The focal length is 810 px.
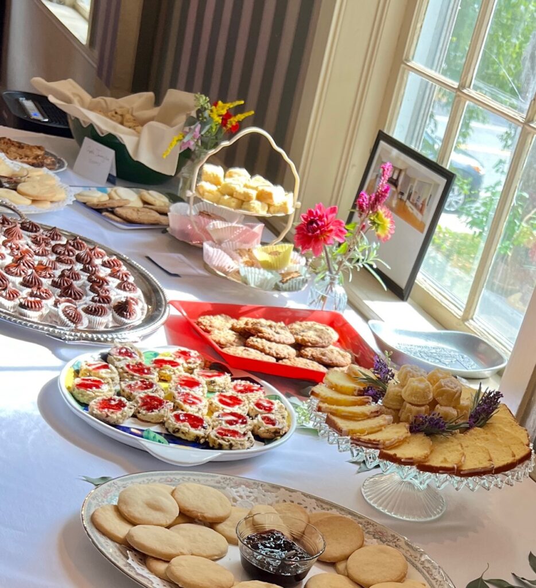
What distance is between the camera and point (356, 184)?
2.26 meters

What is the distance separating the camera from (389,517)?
1.10 m

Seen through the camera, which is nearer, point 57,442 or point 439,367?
point 57,442

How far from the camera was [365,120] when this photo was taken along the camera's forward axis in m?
2.20

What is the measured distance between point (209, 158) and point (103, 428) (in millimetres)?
1701

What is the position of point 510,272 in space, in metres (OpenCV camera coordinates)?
(0.50, -0.04, 1.67)

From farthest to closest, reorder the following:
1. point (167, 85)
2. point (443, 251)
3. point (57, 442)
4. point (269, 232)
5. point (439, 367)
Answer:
point (167, 85)
point (269, 232)
point (443, 251)
point (439, 367)
point (57, 442)

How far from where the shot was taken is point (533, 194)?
63.6 inches

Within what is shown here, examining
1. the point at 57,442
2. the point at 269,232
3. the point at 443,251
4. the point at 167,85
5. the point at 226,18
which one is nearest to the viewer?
the point at 57,442

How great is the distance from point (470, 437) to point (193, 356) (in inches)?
19.9

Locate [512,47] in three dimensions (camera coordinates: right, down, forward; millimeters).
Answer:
(519, -521, 1713)

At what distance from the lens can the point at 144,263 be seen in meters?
1.85

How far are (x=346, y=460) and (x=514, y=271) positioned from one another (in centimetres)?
64

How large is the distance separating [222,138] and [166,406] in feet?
4.09

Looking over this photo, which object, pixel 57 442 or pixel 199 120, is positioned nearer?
pixel 57 442

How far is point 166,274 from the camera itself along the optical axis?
1.82 meters

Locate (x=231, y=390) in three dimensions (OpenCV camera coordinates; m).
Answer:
(-0.06, 0.16, 1.31)

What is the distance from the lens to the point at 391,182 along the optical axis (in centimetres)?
201

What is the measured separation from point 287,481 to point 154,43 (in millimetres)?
2768

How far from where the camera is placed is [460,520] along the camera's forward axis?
1140mm

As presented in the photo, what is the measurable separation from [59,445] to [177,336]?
17.6 inches

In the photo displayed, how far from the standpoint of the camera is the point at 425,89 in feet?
6.68
